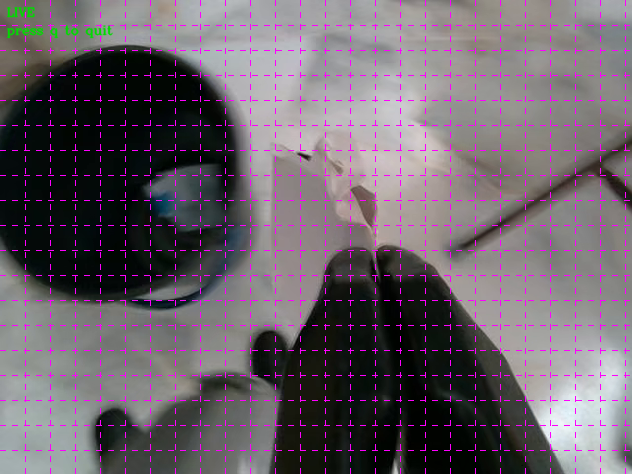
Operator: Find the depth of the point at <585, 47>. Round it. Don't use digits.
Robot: Eighty-one centimetres
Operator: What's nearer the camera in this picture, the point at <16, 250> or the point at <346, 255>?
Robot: The point at <346, 255>
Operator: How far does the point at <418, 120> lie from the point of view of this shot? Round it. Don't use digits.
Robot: Seventy-six centimetres
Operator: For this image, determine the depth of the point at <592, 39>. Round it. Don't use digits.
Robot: Eighty-one centimetres
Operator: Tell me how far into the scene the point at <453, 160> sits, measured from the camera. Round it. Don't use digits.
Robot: Seventy-six centimetres
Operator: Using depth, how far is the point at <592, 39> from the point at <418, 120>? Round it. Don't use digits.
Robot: Forty-one centimetres
